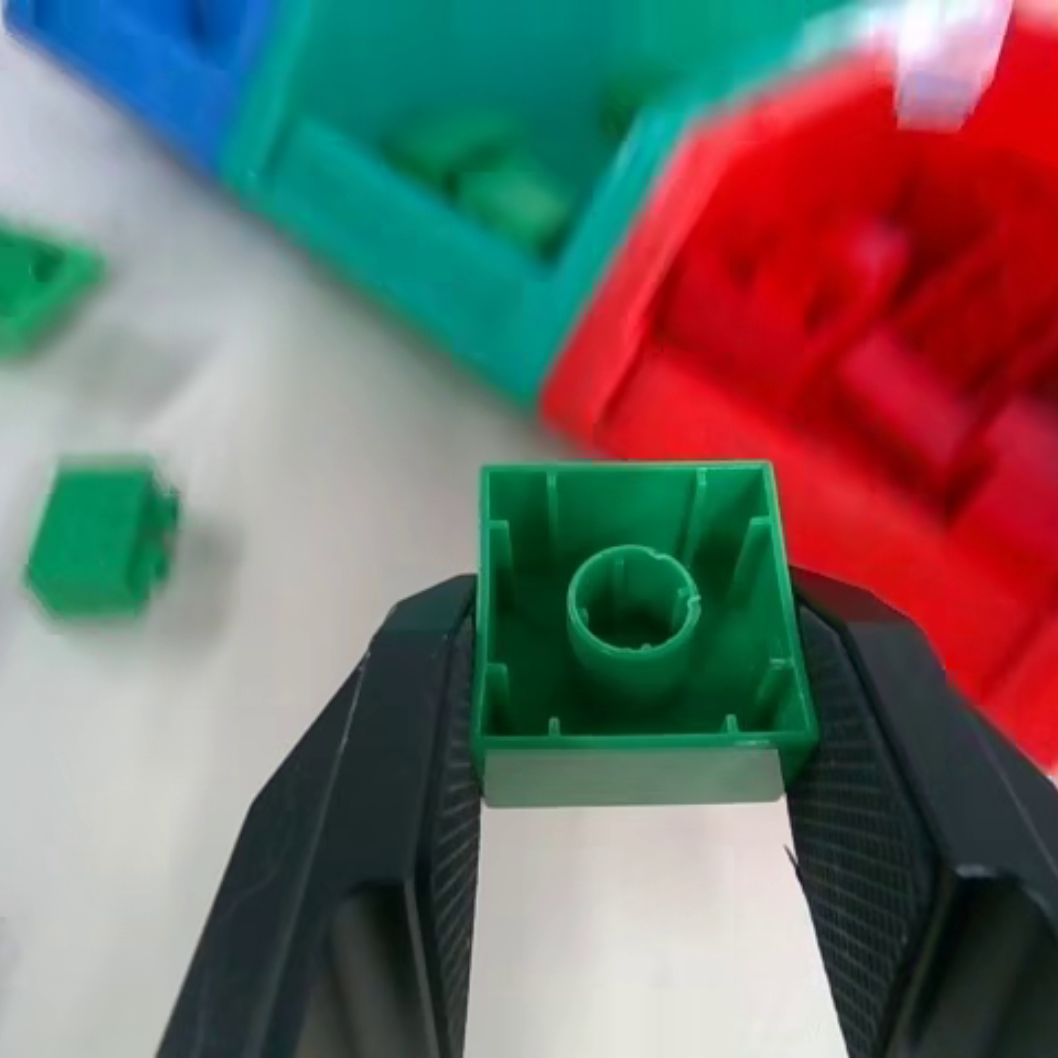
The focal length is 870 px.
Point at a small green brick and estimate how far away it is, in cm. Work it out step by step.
Location: (100, 556)
Edges: (89, 616), (118, 462)
Size in pixels = sqrt((118 - 89)^2 + (616 - 462)^2) = 157 px
True size ≈ 3.3 cm
Distance from the camera = focal length * true size / size in pixels = 870 * 3.3 / 157 = 18.3 cm
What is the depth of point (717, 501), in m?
0.096
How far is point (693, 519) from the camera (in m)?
0.097
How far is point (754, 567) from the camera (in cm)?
9.3
